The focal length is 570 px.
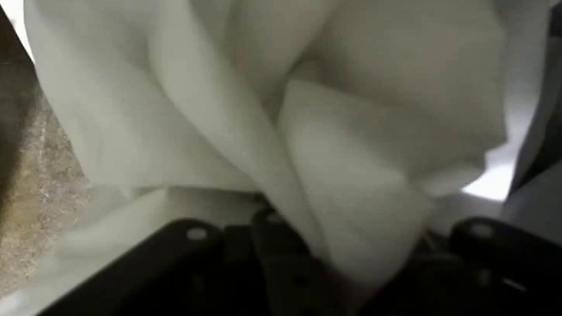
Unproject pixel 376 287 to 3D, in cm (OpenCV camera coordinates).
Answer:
(1.8, 2.4, 11.3)

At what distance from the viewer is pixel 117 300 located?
9.7cm

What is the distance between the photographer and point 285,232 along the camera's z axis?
122 millimetres

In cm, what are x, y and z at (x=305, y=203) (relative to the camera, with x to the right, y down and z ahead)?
(0.5, 1.0, 13.2)

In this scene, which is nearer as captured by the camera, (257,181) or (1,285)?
(257,181)

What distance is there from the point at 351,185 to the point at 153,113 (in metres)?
0.054

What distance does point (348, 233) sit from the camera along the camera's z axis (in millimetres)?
126

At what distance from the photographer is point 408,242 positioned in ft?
0.387

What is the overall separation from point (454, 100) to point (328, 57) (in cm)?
3.3

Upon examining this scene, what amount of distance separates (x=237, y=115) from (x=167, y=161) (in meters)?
0.024

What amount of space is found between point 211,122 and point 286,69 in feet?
0.083

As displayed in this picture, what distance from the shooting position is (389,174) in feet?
0.419

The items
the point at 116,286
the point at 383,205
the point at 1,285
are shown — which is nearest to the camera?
the point at 116,286

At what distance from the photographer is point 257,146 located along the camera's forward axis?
0.437 feet

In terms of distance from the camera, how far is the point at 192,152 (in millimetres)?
143

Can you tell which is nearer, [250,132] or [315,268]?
[315,268]

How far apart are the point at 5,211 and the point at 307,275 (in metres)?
0.744

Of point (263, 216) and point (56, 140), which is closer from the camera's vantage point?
point (263, 216)

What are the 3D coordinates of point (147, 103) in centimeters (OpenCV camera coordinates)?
(-3.5, -1.4, 14.6)

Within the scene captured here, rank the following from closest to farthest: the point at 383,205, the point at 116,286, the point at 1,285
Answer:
the point at 116,286, the point at 383,205, the point at 1,285

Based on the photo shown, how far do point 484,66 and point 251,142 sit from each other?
0.200 ft

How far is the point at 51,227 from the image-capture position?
746 millimetres

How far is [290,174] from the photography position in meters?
0.134
